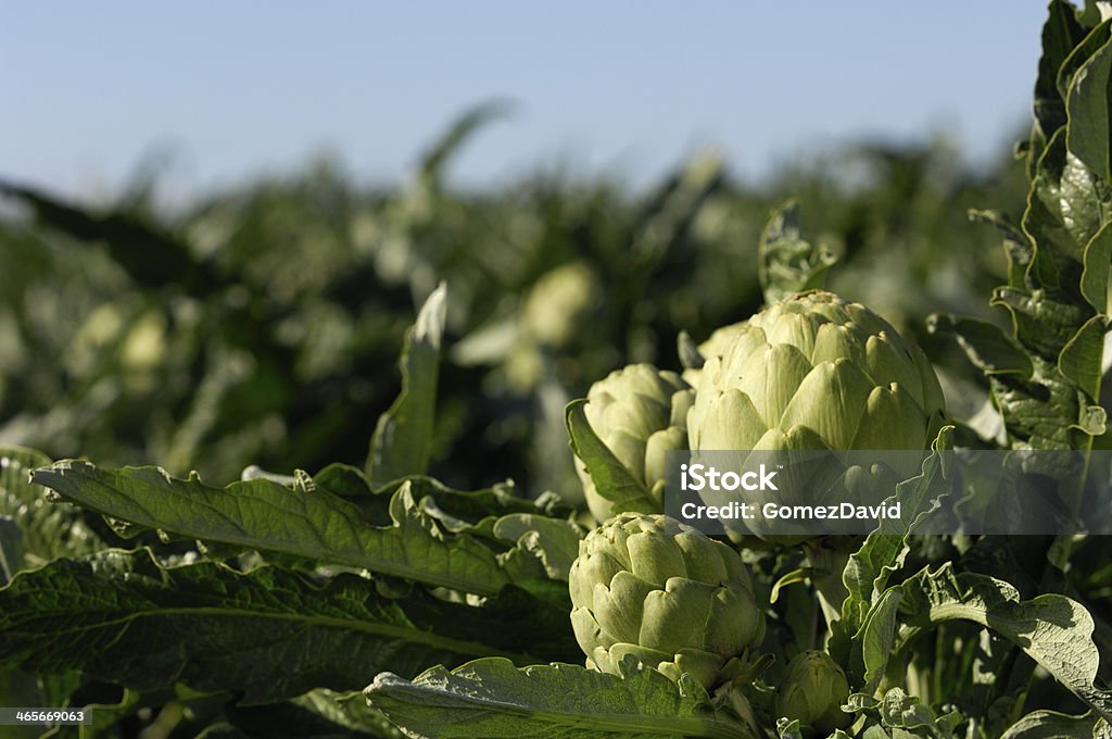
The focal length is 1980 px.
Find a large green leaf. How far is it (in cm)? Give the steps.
Pixel: (291, 523)
Opposite edges: (34, 474), (541, 572)
Size in the image = sqrt((541 - 34)^2 + (572 - 474)^2) = 516 px
True size ≈ 22.8 cm
Distance = focal length * true size / size in the image = 1980 * 22.8 / 516 = 87.5 cm
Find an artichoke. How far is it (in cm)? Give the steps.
Pixel: (819, 393)
Opposite edges: (700, 377), (940, 409)
Size in the image = sqrt((940 - 700)^2 + (409 - 377)^2) = 242 px
True size ≈ 9.8 cm
Distance = focal length * true size / size in the image = 1980 * 9.8 / 242 = 80.2 cm
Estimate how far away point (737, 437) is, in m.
0.813
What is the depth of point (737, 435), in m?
0.812
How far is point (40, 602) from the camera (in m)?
0.885
